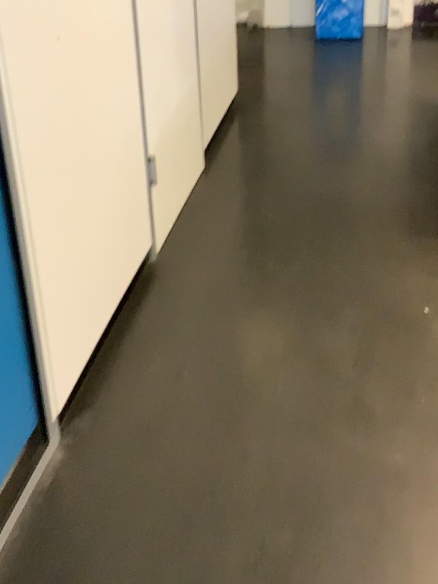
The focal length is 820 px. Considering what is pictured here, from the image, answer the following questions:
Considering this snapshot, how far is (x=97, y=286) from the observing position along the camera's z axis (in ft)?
8.67

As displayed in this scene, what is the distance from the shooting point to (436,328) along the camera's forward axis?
273cm

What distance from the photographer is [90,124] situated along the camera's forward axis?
2428 millimetres

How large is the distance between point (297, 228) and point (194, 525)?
5.38ft

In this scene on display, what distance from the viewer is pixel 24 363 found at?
2157mm

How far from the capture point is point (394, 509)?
6.78 feet

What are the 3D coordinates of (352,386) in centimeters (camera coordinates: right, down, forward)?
(39, 27, 249)

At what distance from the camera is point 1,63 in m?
1.82

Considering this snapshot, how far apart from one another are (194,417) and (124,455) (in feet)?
0.78

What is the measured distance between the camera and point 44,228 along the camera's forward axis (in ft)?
6.88

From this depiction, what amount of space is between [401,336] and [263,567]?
103 cm

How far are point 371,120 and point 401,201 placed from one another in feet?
3.66

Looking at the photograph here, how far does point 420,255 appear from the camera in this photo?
3.18m

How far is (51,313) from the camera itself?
219 centimetres

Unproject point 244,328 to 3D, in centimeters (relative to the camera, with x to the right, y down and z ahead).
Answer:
(8, 12, 278)

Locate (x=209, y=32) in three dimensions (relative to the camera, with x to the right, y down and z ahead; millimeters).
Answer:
(-46, -1304, 4043)

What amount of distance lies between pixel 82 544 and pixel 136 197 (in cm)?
138
